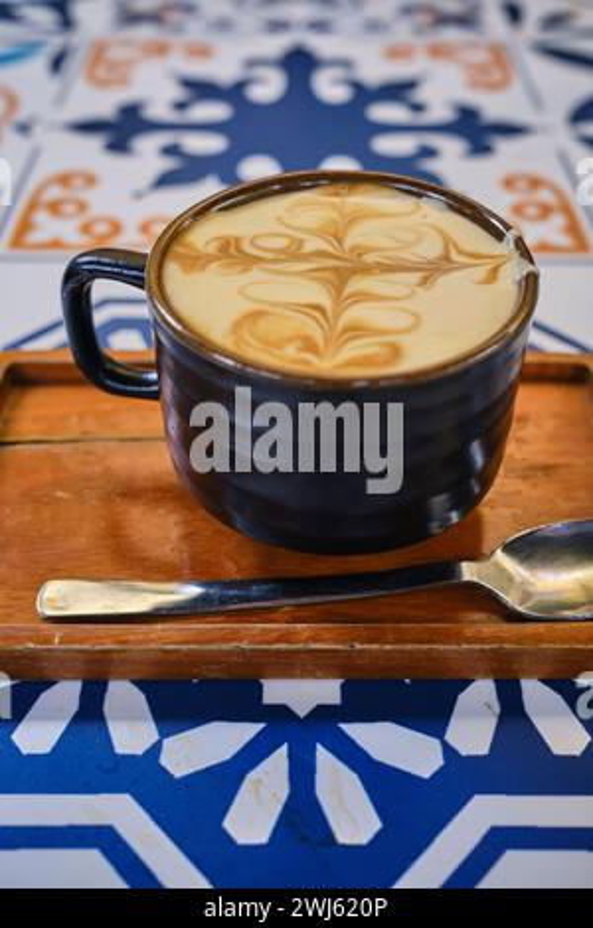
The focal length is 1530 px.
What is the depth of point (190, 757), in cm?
36.5
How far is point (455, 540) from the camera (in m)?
0.405
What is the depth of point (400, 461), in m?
0.370
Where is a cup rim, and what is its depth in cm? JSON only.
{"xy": [333, 178], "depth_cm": 44.2}
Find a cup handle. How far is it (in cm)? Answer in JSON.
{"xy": [85, 324], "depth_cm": 41.9}
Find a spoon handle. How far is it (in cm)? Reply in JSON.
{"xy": [228, 593], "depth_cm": 38.2}
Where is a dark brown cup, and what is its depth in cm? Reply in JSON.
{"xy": [317, 500], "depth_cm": 37.7}
